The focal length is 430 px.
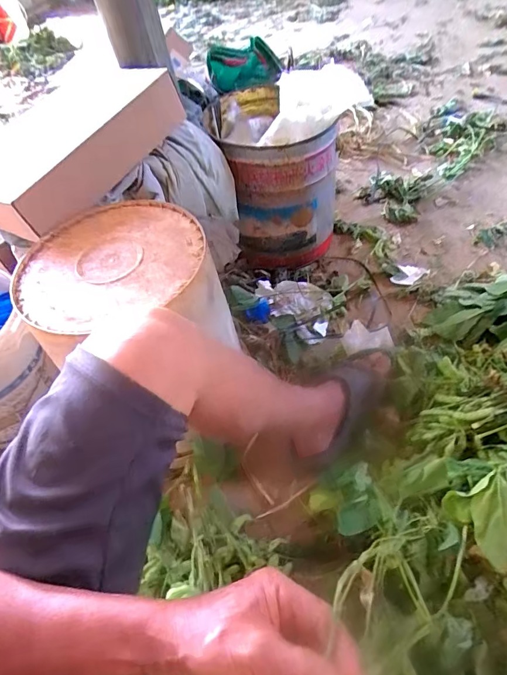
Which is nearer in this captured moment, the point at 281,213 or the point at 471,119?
the point at 281,213

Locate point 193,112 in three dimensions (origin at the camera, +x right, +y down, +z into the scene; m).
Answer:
(-0.135, -0.507, 0.960)

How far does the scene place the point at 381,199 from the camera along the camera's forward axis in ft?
4.050

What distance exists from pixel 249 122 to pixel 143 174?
506 millimetres

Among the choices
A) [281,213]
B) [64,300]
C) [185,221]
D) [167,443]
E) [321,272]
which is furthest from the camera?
[321,272]

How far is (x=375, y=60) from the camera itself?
2215mm

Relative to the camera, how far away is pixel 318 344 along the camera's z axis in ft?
2.930

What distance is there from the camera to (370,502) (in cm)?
49.9

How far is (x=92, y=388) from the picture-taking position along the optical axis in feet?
1.226

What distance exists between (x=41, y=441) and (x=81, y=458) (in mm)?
36

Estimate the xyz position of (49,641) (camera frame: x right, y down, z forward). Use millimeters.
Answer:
(-139, 207, 291)

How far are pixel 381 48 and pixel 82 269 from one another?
8.139 feet

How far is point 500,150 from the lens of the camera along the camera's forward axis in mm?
1395

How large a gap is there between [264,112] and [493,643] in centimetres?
118.9

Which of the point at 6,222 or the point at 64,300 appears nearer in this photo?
the point at 64,300

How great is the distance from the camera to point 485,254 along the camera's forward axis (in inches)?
41.75

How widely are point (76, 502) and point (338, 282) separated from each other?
0.774 metres

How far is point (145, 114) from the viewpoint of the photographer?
78.8cm

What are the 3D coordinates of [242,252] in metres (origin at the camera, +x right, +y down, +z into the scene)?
(-0.028, -0.209, 1.049)

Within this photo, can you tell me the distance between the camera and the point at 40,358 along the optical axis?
0.772 m

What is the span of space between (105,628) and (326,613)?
155 millimetres

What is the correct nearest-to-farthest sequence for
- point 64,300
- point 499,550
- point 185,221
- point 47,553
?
point 47,553 < point 499,550 < point 64,300 < point 185,221
